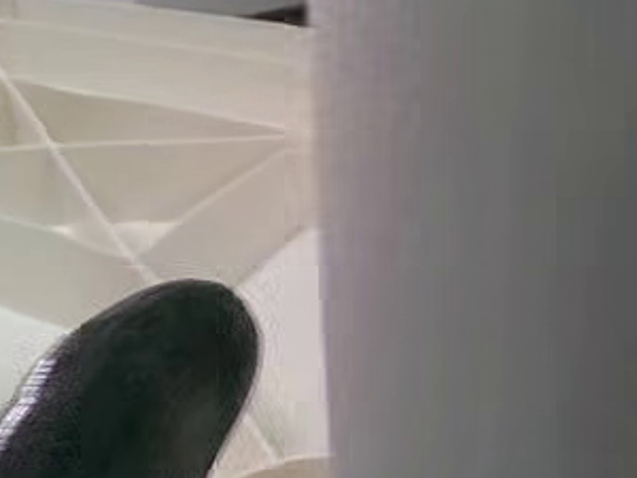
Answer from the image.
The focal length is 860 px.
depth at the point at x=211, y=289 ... 9.7 centimeters
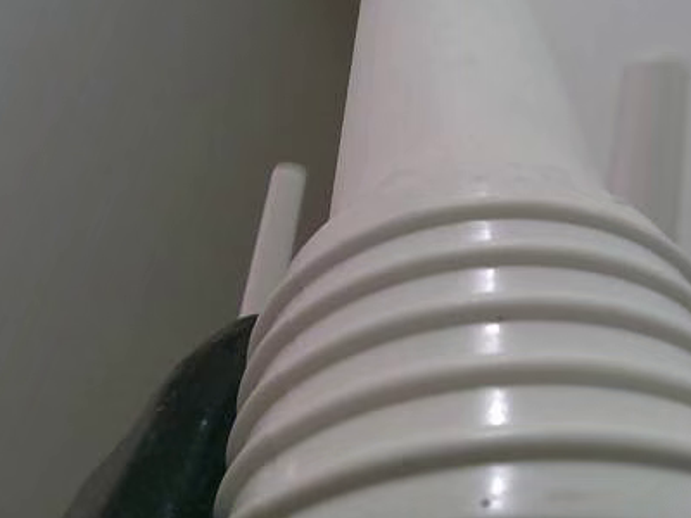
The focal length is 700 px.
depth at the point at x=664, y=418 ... 5.3 centimeters
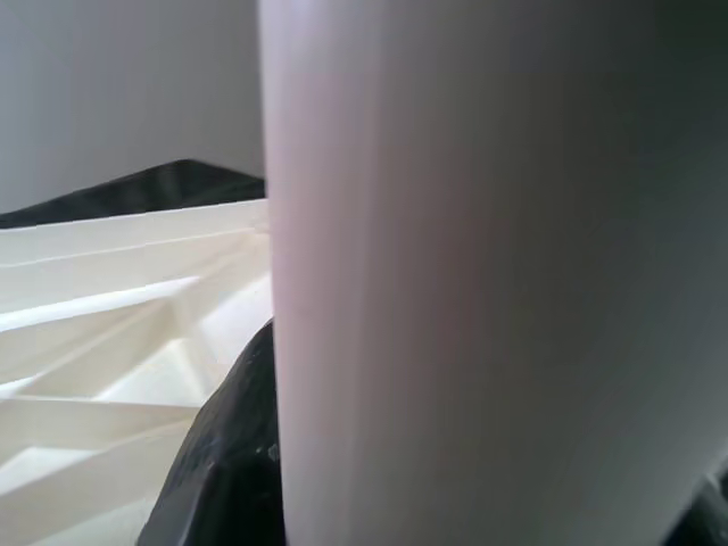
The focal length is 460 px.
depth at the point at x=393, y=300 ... 6.2 centimeters
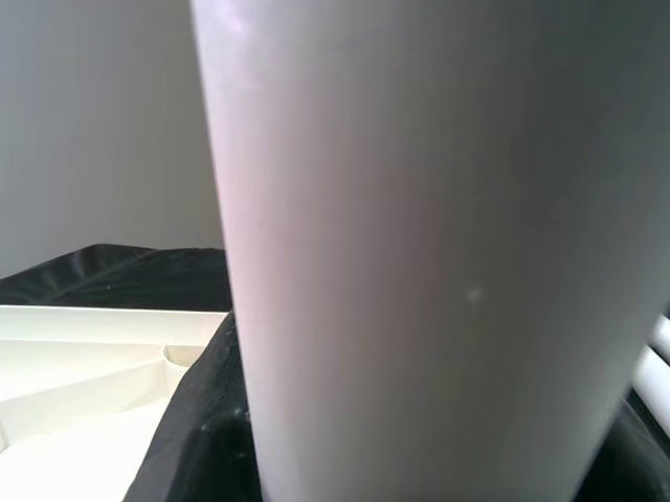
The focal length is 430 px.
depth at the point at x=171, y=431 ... 6.0 centimeters
